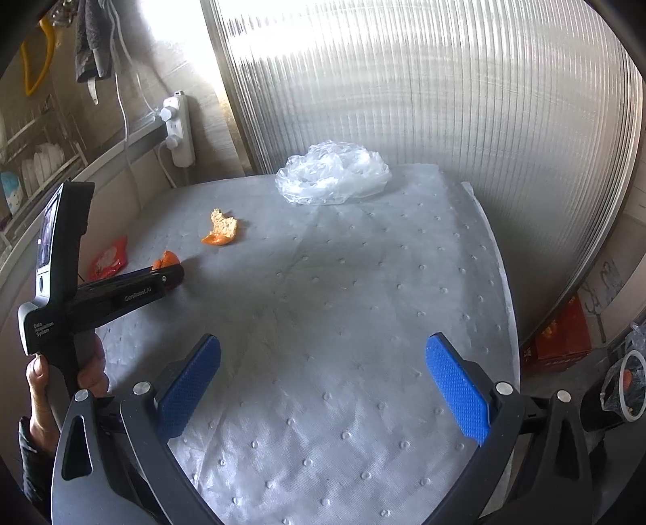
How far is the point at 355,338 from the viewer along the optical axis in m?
0.162

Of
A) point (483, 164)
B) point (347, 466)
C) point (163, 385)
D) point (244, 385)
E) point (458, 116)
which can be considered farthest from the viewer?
point (483, 164)

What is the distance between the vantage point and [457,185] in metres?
0.286

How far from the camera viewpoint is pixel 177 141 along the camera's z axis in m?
0.398

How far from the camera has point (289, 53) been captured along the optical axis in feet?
0.903

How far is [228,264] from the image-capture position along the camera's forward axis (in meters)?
0.237

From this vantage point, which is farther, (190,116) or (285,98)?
(190,116)

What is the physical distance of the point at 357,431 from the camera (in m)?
0.120

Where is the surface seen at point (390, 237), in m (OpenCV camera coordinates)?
(0.063, -0.026, 0.223)

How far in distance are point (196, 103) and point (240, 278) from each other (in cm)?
40.4

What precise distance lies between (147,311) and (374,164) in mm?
304

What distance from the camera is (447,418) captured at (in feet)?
0.369

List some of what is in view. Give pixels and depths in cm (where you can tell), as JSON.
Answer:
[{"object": "red box", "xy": [561, 335]}, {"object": "ribbed translucent panel", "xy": [444, 101], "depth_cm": 27.4}, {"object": "dark container", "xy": [625, 383]}]

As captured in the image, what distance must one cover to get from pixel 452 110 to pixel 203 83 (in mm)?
434

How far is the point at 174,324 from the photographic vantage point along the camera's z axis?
0.195 meters

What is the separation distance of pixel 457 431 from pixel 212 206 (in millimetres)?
375

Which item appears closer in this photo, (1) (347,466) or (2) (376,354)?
(1) (347,466)

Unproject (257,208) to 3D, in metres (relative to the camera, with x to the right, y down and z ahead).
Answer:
(-0.080, -0.072, 0.299)
